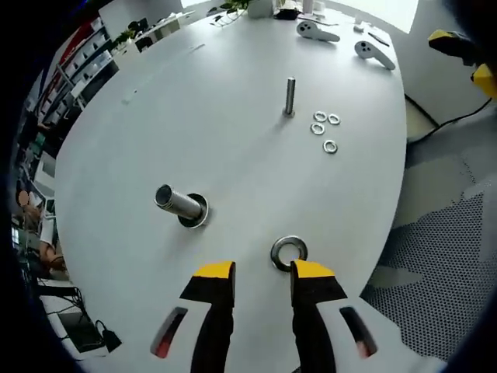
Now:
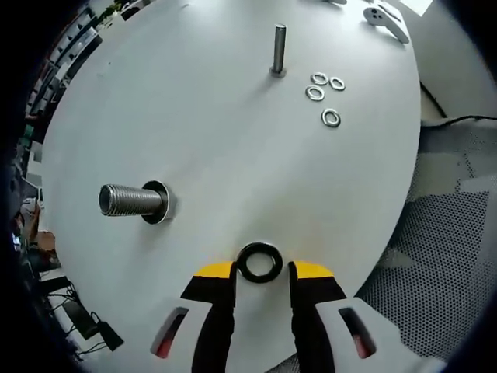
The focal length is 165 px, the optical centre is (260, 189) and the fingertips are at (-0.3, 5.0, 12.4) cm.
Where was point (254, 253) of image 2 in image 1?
[285, 245]
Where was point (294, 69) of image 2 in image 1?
[301, 110]
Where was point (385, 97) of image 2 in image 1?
[374, 125]
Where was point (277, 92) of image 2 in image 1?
[288, 129]
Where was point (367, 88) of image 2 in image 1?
[358, 120]
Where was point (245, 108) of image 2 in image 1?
[265, 141]
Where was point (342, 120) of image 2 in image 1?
[339, 148]
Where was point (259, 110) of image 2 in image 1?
[276, 143]
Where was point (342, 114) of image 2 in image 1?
[339, 143]
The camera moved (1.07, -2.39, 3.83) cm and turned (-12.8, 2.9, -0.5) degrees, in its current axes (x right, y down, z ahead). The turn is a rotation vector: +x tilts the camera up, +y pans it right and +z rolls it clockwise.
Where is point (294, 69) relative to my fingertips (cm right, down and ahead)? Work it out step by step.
Match in image 1: (301, 110)
Lens distortion: too large to triangulate
Depth by eye ≈ 13.6 cm
Right of the camera ≈ 3.5 cm
Down from the camera ≈ -12.6 cm
From the fingertips = (right, down, depth) - fingertips = (3.5, -12.6, 13.6) - (-0.3, 5.0, 12.4) = (3.8, -17.6, 1.2) cm
Would closing now pinch that exact spot? no
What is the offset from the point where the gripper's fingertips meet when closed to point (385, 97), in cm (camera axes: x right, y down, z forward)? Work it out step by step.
Match in image 1: (374, 125)
Lens distortion: too large to triangulate
Depth by eye ≈ 13.4 cm
Right of the camera ≈ 15.3 cm
Down from the camera ≈ -11.3 cm
From the fingertips = (right, down, depth) - fingertips = (15.3, -11.3, 13.4) - (-0.3, 5.0, 12.4) = (15.6, -16.3, 1.0) cm
Would closing now pinch that exact spot? no
